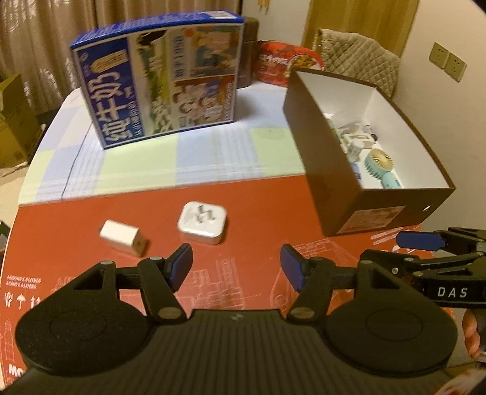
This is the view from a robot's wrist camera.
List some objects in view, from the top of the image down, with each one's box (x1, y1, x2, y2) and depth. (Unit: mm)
blue milk carton box: [71, 11, 244, 148]; 314 mm
brown cylindrical container: [237, 16, 259, 88]; 503 mm
beige quilted chair: [313, 29, 400, 97]; 594 mm
brown open box: [284, 69, 455, 236]; 272 mm
small white box: [177, 201, 227, 245]; 295 mm
small white box: [100, 220, 147, 257]; 254 mm

